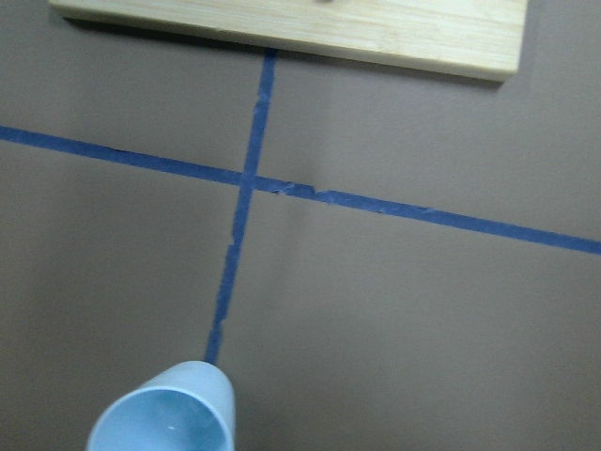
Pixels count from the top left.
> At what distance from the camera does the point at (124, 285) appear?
310 millimeters
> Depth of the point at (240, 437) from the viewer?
311 millimeters
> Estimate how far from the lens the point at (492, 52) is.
305 millimeters
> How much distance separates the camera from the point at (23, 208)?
308 millimeters
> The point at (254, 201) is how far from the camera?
314 millimeters
